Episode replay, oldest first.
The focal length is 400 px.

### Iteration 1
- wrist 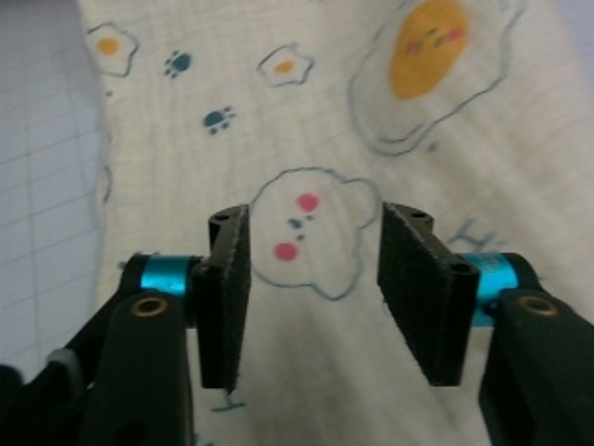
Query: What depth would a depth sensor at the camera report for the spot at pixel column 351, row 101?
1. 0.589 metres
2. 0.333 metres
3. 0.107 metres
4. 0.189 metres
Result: 4. 0.189 metres
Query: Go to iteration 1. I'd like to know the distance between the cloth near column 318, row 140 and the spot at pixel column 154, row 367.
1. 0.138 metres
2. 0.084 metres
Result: 1. 0.138 metres

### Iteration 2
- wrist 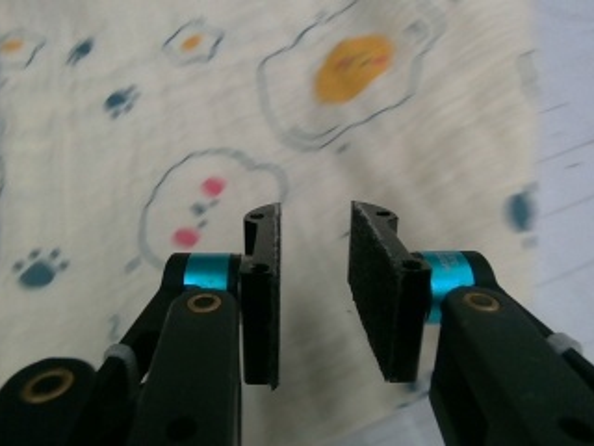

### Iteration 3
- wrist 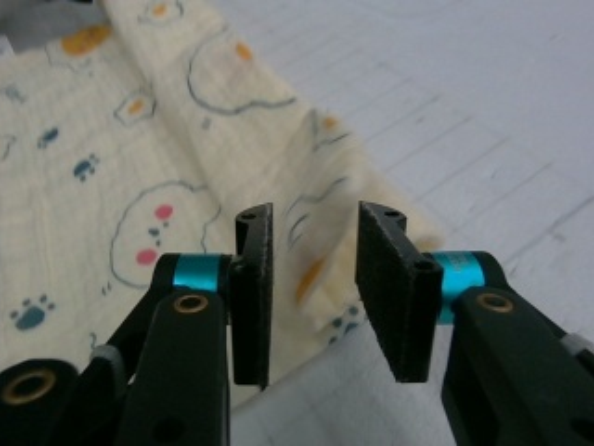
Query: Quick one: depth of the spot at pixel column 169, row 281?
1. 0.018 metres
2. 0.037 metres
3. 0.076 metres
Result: 3. 0.076 metres

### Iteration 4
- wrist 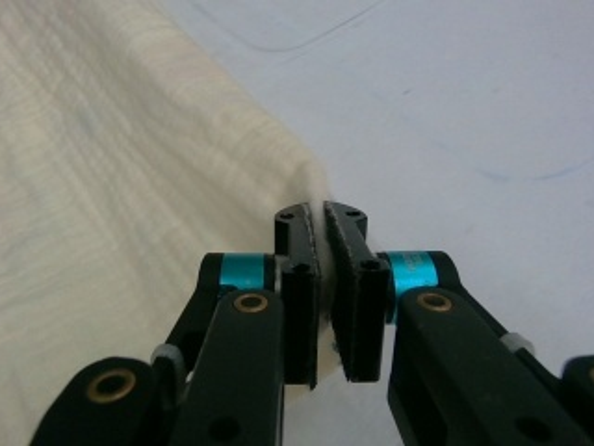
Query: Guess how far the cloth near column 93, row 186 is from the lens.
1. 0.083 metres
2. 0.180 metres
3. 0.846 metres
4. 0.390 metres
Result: 2. 0.180 metres
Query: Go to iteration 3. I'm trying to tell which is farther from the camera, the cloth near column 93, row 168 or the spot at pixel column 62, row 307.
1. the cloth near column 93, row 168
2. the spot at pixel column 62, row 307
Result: 1. the cloth near column 93, row 168
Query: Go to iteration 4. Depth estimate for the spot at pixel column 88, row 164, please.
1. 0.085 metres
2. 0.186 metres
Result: 2. 0.186 metres

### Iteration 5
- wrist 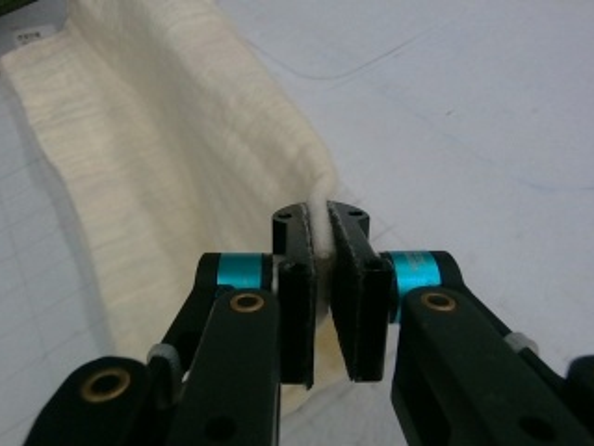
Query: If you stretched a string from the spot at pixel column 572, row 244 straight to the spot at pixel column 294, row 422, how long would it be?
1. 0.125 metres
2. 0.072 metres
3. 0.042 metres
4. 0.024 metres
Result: 1. 0.125 metres
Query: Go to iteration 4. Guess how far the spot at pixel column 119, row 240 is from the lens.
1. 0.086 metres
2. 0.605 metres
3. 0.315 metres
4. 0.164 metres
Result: 4. 0.164 metres
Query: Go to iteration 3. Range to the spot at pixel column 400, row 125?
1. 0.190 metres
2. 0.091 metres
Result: 1. 0.190 metres

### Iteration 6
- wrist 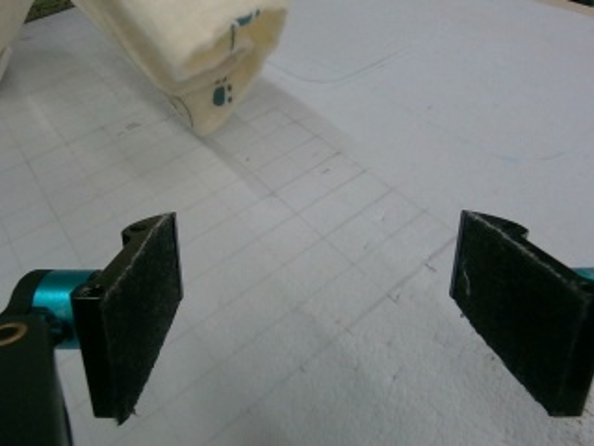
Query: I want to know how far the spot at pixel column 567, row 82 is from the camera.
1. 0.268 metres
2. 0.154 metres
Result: 1. 0.268 metres
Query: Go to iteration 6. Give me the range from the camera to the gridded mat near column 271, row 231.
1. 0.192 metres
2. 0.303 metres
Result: 1. 0.192 metres
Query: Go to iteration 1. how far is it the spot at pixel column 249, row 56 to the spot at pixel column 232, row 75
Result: 0.017 metres
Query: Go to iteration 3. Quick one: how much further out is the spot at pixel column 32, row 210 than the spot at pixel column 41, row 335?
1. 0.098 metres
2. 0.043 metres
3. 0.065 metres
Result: 2. 0.043 metres
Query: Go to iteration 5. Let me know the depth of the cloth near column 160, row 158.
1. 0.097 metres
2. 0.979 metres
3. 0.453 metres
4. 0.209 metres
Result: 4. 0.209 metres
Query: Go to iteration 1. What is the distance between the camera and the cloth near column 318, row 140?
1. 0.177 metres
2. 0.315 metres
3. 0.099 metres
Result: 1. 0.177 metres
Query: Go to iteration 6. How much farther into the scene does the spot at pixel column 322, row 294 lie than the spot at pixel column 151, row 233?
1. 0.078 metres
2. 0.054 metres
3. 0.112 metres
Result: 1. 0.078 metres
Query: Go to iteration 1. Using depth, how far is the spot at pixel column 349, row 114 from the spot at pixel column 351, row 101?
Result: 0.009 metres
